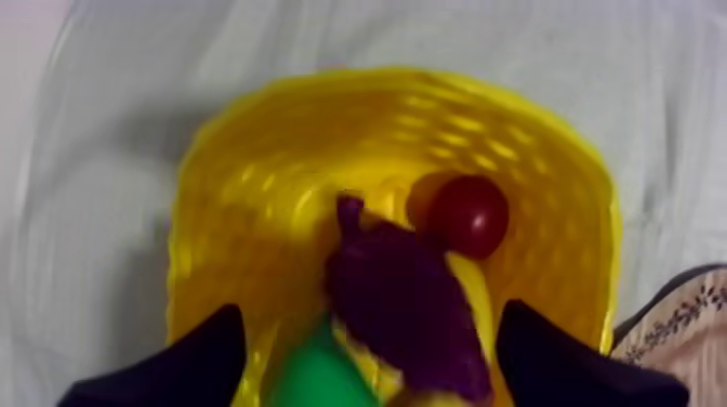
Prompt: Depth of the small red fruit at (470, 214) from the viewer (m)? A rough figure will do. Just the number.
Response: 0.23

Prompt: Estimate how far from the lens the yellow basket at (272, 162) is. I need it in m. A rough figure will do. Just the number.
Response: 0.22

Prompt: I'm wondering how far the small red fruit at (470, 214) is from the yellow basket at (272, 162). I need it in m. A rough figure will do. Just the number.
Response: 0.11

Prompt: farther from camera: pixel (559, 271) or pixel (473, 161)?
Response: pixel (473, 161)

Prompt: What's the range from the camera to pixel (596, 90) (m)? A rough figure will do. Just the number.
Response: 0.29

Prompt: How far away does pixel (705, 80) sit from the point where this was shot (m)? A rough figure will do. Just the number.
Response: 0.28

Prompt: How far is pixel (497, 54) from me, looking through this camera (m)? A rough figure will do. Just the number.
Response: 0.29

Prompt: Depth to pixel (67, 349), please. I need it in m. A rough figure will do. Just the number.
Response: 0.27

